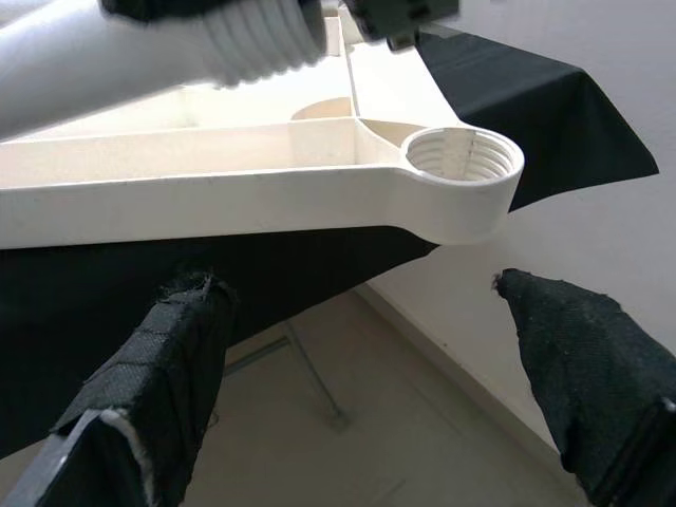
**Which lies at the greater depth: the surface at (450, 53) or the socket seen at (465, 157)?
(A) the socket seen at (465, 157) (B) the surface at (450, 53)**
B

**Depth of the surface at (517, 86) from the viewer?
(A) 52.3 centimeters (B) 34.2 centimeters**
B

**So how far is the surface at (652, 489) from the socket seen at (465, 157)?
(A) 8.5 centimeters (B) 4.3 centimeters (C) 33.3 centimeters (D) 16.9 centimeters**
D

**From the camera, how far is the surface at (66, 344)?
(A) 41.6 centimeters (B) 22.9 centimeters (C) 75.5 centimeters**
B

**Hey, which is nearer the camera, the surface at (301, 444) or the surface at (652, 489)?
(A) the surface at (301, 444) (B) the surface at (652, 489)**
B

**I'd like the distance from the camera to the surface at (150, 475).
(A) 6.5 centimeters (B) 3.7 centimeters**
A

